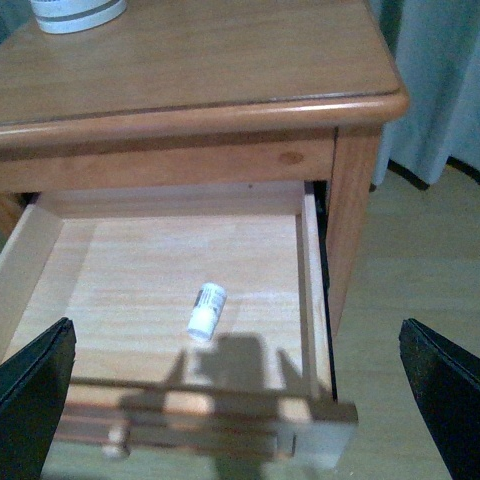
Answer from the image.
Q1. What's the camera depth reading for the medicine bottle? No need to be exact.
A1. 43 cm.

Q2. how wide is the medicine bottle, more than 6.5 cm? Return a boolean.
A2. false

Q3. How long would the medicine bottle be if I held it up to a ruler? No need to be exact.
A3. I'd put the medicine bottle at 6 cm.

